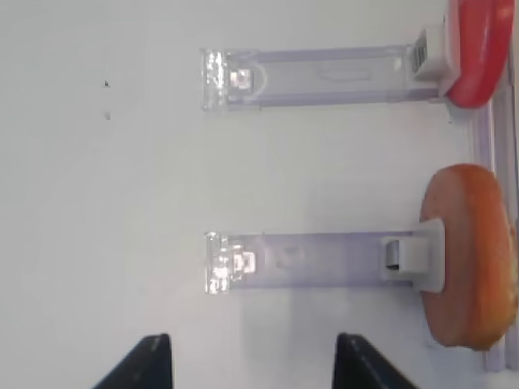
1. In the gripper's own frame, what's the up/down move from the current aim to the red tomato slice @ 477,48 (centimetres)?
6.0 cm up
2. I need the approach-axis distance from the fingertips to the red tomato slice @ 477,48. Give it in centimetres.
roughly 17.5 cm
3. How far should the hand move laterally to line up with the red tomato slice @ 477,48 (centimetres)?
11.4 cm right
